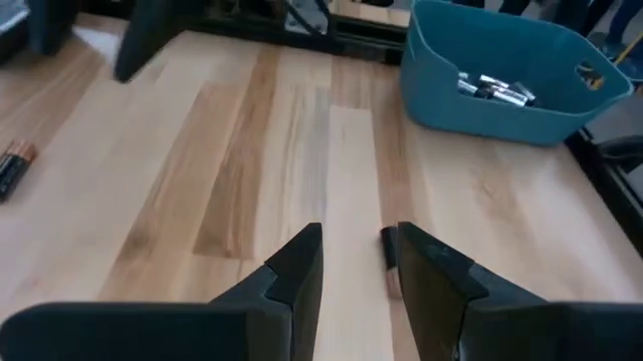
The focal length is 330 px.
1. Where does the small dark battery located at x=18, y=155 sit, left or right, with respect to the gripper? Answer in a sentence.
From the hand's current position, the small dark battery located at x=18, y=155 is to the left.
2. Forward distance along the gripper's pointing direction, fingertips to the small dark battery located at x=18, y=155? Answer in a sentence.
Along the tool axis, the small dark battery located at x=18, y=155 sits beyond the tool tip by 126 mm.
